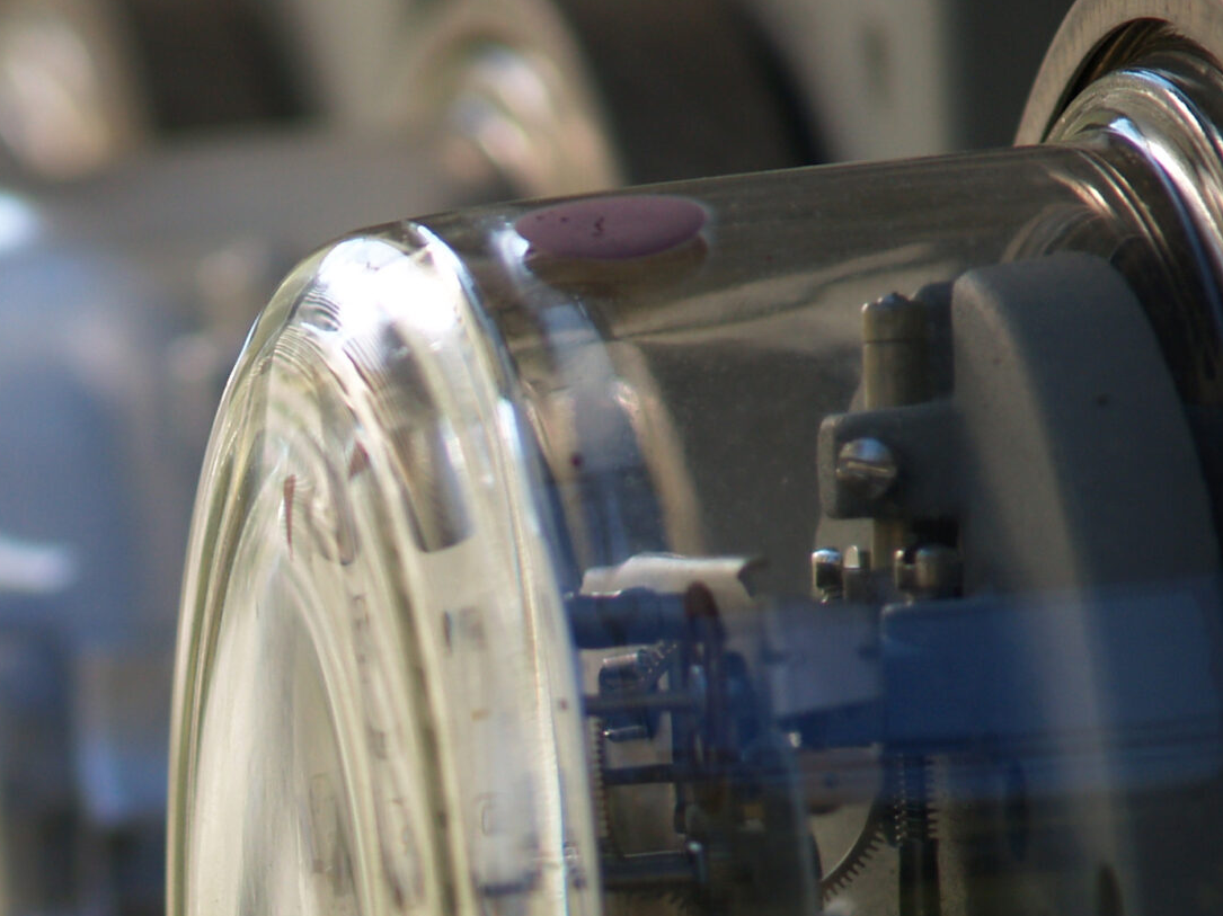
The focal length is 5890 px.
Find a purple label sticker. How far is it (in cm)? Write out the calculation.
Location: (612, 229)
Edge pixels: (520, 238), (707, 218)
Size in the image = √((707 − 520)² + (238 − 218)²) = 188 px
Real size ≈ 1.7 cm
Depth = focal length × real size / size in the image = 5890 × 1.7 / 188 = 53.3 cm
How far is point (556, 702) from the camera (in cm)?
49.7
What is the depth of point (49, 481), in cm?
62.0
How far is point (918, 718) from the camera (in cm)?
50.3
